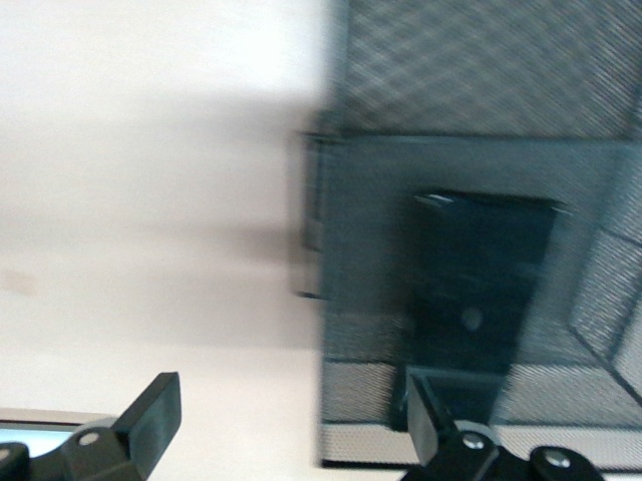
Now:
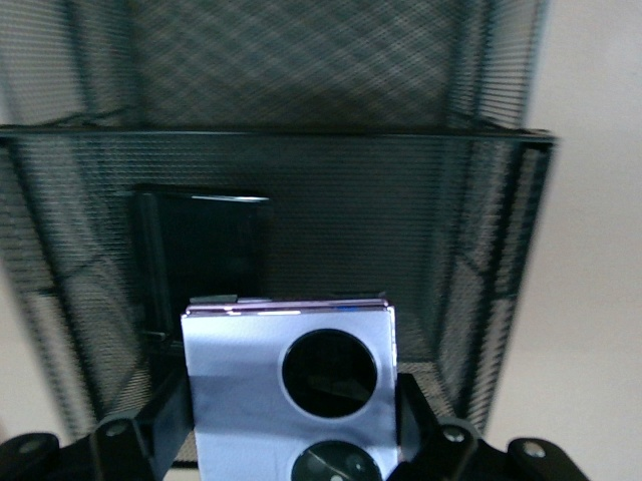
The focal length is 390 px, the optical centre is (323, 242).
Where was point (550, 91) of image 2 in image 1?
out of view
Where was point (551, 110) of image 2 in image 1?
out of view
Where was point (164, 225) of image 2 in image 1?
[458, 232]
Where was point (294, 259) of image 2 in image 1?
hidden
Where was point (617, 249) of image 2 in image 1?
out of view
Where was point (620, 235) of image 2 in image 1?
out of view
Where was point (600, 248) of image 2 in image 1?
out of view
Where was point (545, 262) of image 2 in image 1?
out of view
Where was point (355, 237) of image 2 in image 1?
hidden
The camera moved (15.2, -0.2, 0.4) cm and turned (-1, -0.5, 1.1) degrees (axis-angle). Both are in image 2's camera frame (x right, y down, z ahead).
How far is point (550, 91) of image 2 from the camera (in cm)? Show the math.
Same point in image 1: out of view, so can't triangulate
Depth by eye ≈ 30.0 cm
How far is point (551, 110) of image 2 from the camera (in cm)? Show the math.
Same point in image 1: out of view, so can't triangulate
Depth by eye ≈ 30.6 cm
